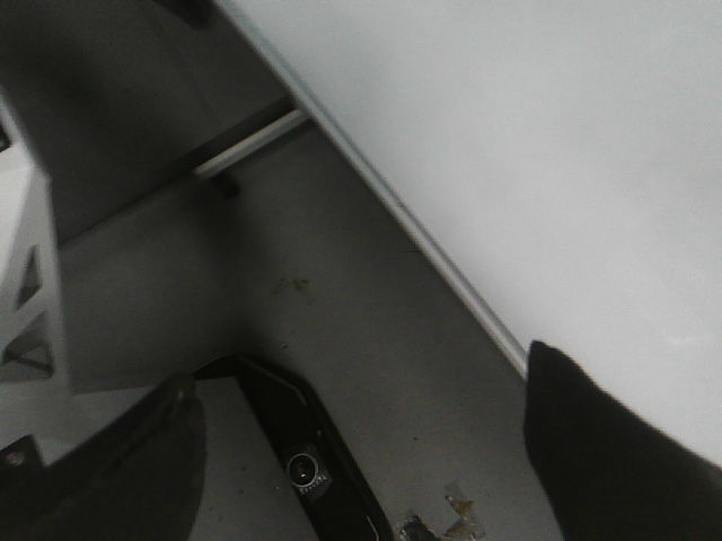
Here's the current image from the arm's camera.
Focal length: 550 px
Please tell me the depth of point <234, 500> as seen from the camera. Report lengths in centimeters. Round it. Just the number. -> 70
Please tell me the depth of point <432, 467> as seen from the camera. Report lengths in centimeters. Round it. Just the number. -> 99
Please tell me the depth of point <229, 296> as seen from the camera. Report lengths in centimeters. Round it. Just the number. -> 115
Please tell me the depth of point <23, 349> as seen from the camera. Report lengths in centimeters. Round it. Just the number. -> 51
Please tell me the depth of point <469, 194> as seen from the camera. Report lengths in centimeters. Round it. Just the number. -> 42
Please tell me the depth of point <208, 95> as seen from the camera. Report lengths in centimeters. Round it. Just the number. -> 109
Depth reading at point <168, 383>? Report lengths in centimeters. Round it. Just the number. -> 10
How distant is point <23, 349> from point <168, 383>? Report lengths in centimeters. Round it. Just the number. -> 49
